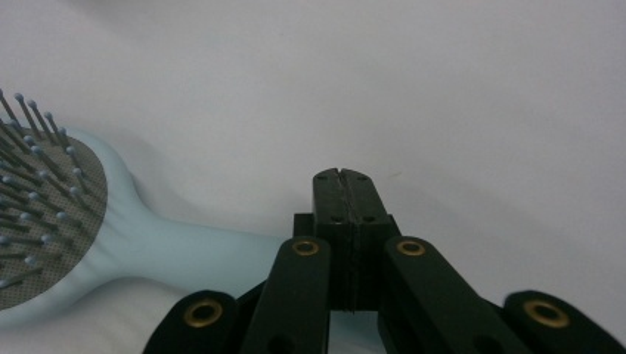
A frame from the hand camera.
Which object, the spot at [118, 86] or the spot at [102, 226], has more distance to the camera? the spot at [118, 86]
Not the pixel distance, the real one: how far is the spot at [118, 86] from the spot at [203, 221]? 8.2 cm
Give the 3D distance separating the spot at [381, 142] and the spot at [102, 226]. 11.5 cm
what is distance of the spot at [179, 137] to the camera 14.3 cm
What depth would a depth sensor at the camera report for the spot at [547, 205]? 13.6 cm
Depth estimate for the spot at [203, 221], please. 12.8 cm
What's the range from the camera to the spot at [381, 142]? 14.6 cm
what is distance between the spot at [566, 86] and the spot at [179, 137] 19.2 cm
